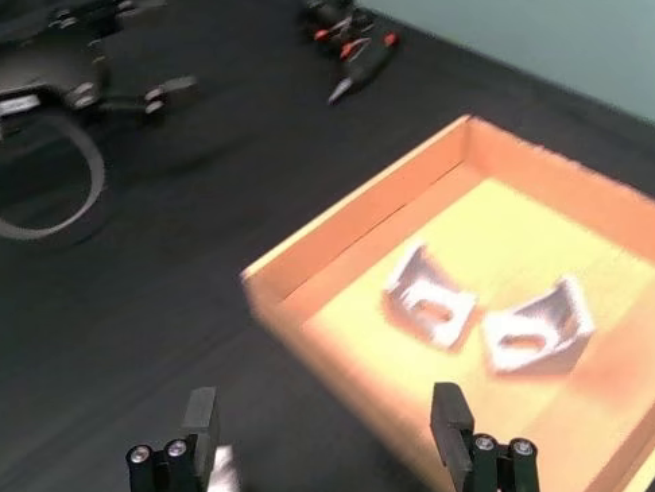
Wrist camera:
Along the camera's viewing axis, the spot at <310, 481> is 262 mm out.
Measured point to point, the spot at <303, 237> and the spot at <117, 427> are 148 mm apart.
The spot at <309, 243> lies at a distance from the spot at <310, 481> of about 131 mm.
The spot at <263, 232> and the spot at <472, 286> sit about 143 mm from each other.
